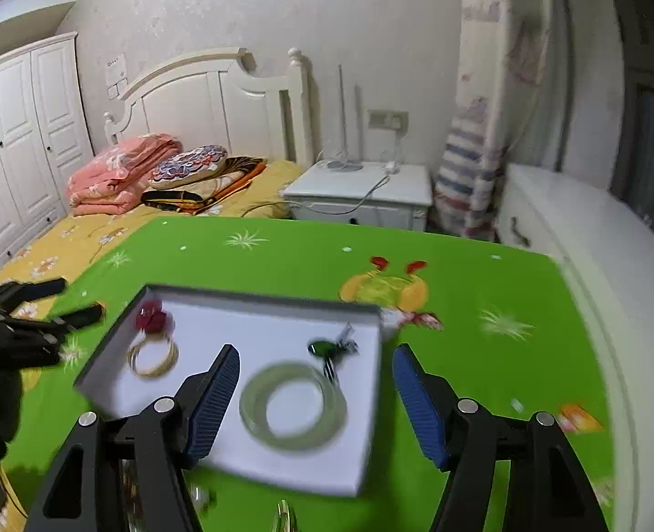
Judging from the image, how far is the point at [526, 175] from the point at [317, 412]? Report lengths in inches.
26.1 inches

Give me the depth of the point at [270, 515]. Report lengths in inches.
5.5 inches

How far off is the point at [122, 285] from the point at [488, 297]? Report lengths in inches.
20.7 inches

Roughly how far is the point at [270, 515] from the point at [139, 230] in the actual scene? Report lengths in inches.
23.4 inches

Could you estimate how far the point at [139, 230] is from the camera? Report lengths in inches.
20.5 inches

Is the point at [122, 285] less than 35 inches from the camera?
yes

